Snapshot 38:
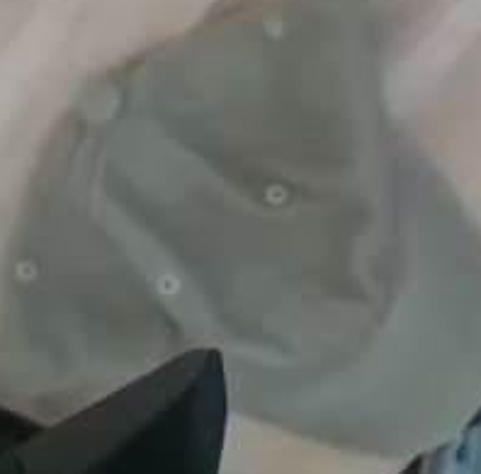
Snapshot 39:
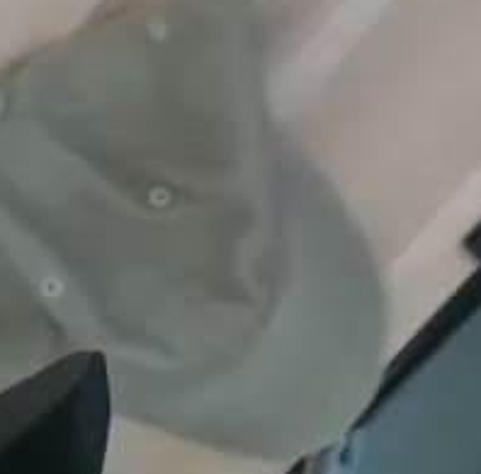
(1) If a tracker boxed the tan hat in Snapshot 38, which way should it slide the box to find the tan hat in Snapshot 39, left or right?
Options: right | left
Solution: left
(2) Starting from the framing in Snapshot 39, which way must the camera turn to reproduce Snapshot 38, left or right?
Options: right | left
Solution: left
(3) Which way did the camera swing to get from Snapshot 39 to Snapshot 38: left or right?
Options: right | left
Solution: left
